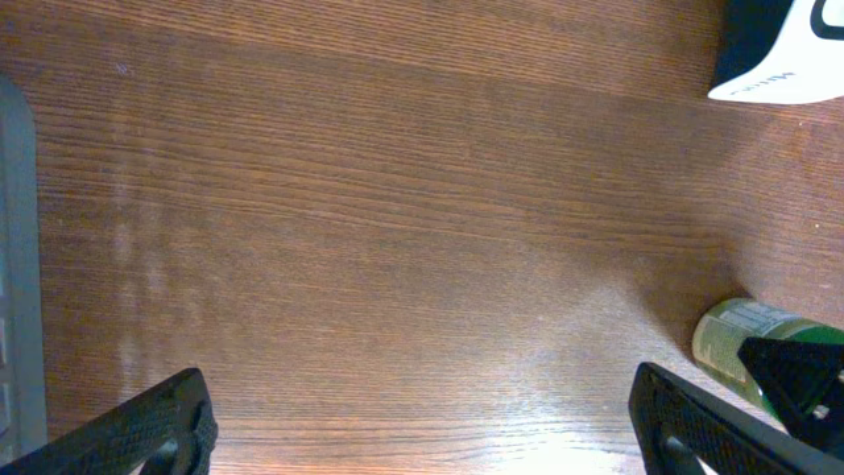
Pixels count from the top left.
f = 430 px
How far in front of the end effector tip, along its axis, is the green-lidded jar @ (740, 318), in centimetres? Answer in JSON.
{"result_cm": 16.8}
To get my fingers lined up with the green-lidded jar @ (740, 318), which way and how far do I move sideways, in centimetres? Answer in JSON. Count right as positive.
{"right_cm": 21.9}
